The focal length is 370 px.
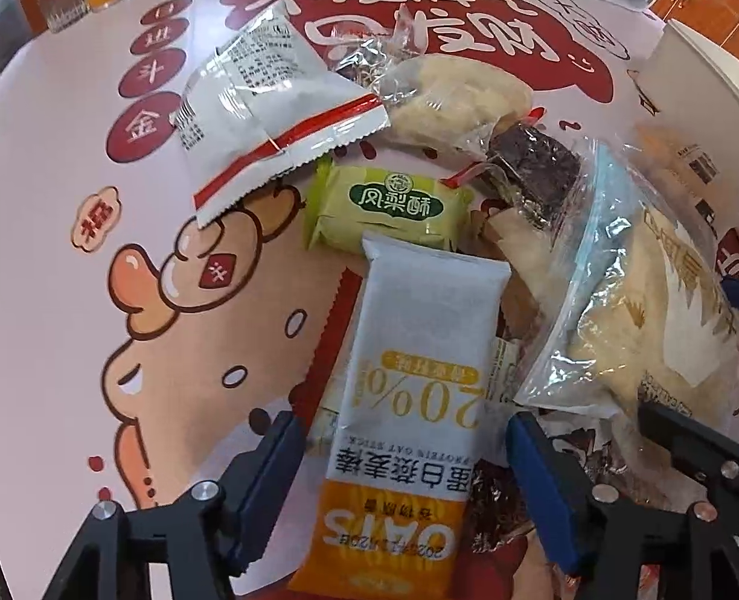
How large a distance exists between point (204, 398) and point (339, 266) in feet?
0.25

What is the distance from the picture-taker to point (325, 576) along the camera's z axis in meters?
0.08

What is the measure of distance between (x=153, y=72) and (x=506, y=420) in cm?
29.9

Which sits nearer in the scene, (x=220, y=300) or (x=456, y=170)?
(x=220, y=300)

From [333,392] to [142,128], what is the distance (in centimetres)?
19.1

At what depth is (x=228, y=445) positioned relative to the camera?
124mm

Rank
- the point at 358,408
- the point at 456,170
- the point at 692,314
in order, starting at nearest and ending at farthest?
the point at 358,408 → the point at 692,314 → the point at 456,170

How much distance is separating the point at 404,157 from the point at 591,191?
0.09m

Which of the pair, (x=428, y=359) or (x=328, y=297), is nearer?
(x=428, y=359)

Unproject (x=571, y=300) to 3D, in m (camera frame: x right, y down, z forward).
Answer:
(0.071, -0.001, 0.117)

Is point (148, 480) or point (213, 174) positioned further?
point (213, 174)

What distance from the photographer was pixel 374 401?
0.10 metres

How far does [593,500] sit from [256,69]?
0.17m

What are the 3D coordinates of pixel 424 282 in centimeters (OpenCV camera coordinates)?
(1.7, -0.5, 11.1)

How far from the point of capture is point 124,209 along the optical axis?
6.14 inches

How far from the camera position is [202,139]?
12.8cm

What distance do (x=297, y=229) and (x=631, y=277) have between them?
140 mm

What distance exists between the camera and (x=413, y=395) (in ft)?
0.33

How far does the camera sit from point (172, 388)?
0.425 feet

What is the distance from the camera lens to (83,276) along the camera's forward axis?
5.61 inches

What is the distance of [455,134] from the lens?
0.452 ft

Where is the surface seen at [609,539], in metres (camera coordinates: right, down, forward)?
(0.045, 0.046, 0.049)

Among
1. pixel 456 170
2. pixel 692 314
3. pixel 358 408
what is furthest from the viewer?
pixel 456 170
